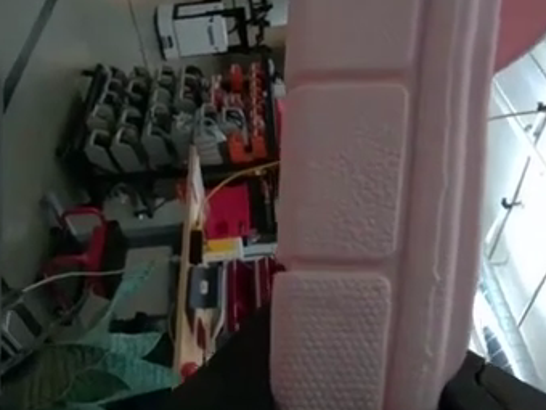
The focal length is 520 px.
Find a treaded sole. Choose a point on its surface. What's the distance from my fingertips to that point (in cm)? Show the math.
Where the fingertips would meet: pixel (329, 327), depth ~ 11.0 cm
Treaded sole: pixel (330, 362), depth ~ 7.2 cm
Forward = object depth - fingertip depth = 7.2 - 11.0 = -3.8 cm
Right of the fingertips ~ -0.3 cm
Down from the fingertips ~ -0.2 cm
Total distance = sqrt(forward**2 + right**2 + down**2) = sqrt((-3.8)**2 + (-0.3)**2 + (-0.2)**2) = 3.8 cm
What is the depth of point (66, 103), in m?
3.133
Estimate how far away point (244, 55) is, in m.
6.034
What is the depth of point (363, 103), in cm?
7.0
